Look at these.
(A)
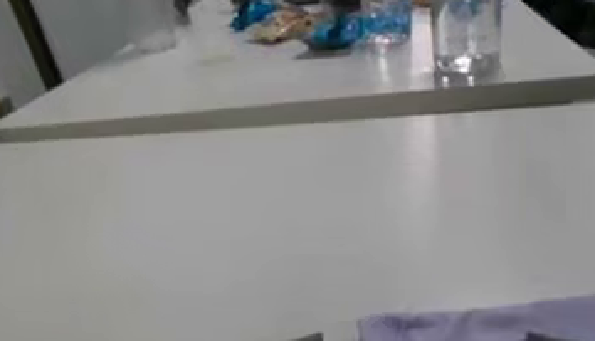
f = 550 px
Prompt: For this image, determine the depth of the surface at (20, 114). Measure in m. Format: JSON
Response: {"estimate_m": 0.623}

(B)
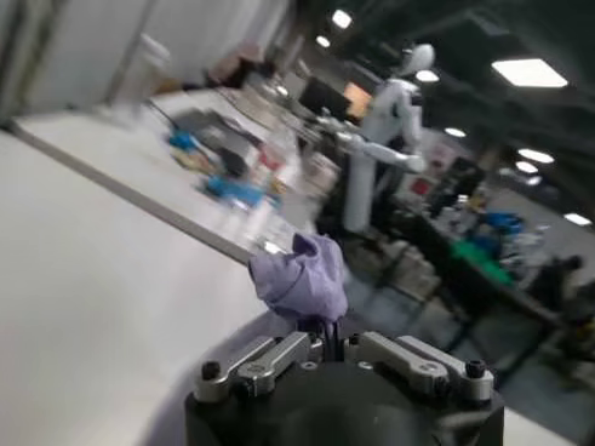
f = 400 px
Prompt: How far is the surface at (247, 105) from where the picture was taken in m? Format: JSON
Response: {"estimate_m": 2.211}

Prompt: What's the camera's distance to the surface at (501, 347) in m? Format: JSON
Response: {"estimate_m": 2.274}

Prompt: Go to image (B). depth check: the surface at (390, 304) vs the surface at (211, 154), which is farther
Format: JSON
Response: {"estimate": "surface at (390, 304)"}

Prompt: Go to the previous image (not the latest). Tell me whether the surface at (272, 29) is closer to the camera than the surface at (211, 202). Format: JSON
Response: {"estimate": false}

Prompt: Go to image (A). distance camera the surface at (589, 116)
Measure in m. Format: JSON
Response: {"estimate_m": 0.396}

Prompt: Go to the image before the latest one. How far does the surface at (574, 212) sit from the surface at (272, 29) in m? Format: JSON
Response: {"estimate_m": 0.553}

